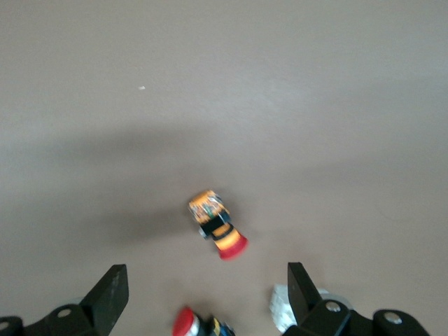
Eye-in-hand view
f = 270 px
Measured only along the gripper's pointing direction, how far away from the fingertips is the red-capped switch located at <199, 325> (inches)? 5.7 in
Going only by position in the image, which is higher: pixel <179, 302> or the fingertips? The fingertips
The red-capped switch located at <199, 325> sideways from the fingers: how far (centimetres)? Left 1.9 cm
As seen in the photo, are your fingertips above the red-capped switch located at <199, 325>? Yes
